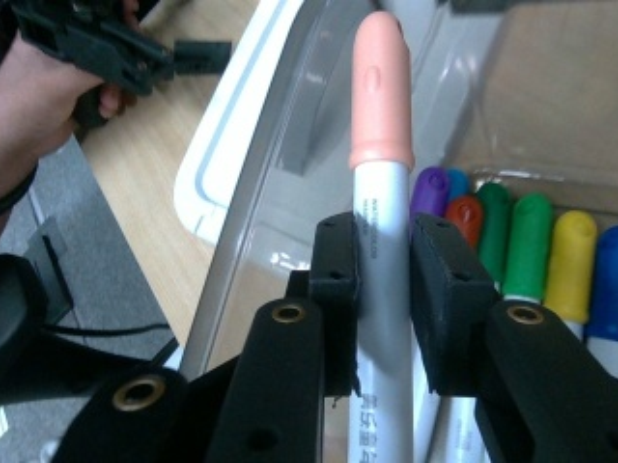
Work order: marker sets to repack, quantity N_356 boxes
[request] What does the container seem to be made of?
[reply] It seems to be made of clear plastic.
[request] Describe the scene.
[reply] A black gripper holds a capped marker upright over a clear container that has more markers with colorful caps in it. A light wooden surface and a grey floor are visible to the left. A person's hand is at the upper left, next to a black device.
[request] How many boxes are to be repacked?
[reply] N_356 boxes
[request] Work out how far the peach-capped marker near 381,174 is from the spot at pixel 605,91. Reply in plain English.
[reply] The actual distance between the peach-capped marker near 381,174 and the spot at pixel 605,91 is close to 0.166 m.
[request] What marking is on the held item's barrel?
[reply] Dark printed lettering runs along its white barrel.
